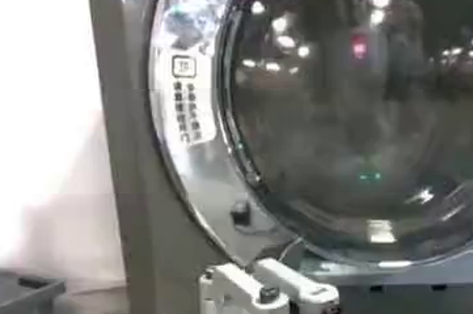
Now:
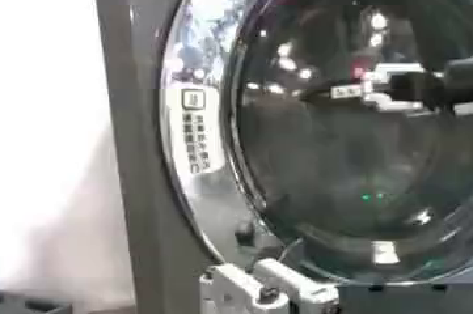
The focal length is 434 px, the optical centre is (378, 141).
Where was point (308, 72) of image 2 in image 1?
[305, 49]
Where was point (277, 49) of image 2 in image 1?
[272, 23]
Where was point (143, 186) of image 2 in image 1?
[132, 158]
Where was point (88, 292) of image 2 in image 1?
[80, 268]
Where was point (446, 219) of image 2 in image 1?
[446, 197]
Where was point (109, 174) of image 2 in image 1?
[104, 153]
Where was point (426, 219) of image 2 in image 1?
[426, 197]
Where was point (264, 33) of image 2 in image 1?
[258, 4]
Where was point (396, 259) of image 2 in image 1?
[393, 238]
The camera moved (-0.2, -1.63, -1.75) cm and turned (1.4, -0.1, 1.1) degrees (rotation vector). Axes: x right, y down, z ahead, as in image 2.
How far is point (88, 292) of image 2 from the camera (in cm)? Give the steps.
Same point in image 1: (80, 268)
Lens distortion: small
With the camera's turn undone = (80, 268) rotated by (-1.4, 0.1, -1.1) degrees = (81, 285)
Parallax in x = 81 - 88 = -7 px, too small to triangulate
Depth by eye ~ 124.0 cm
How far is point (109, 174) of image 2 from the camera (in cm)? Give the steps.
Same point in image 1: (104, 153)
Lens distortion: small
With the camera's turn undone = (104, 153) rotated by (-1.4, 0.1, -1.1) degrees = (105, 169)
Parallax in y = 169 - 174 = -5 px, too small to triangulate
Depth by eye ~ 124.3 cm
